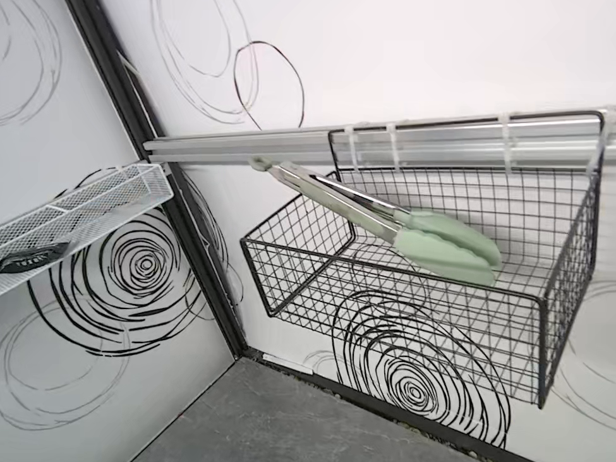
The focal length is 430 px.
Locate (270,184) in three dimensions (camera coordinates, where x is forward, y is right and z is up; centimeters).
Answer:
(66.5, -5.4, 6.2)

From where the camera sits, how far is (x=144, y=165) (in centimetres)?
71.8

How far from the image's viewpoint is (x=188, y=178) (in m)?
0.828

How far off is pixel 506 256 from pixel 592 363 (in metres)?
0.154

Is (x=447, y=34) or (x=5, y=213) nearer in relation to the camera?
(x=447, y=34)

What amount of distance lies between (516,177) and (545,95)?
0.218ft

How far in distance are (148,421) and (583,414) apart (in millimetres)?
739

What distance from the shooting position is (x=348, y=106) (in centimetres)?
48.4

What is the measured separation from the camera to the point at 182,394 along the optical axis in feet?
2.837

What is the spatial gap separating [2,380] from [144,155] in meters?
0.386

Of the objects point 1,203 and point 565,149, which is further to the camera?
point 1,203

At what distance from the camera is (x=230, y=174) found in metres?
0.726

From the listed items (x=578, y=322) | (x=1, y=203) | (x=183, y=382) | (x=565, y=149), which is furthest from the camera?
(x=183, y=382)

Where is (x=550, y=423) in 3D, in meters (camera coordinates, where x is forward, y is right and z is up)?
(0.492, 0.310, -0.230)

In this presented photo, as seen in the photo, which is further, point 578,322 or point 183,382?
point 183,382

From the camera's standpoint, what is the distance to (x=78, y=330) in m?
0.729

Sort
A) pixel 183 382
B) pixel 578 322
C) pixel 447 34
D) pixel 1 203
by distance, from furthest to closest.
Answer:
pixel 183 382
pixel 1 203
pixel 578 322
pixel 447 34

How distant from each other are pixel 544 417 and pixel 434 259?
11.89 inches

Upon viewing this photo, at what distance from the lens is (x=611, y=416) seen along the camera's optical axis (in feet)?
1.415

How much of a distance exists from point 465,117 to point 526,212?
0.100 m

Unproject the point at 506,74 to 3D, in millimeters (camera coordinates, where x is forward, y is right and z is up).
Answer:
(354, 168, 122)

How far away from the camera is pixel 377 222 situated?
392mm

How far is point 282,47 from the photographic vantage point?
51.2 cm
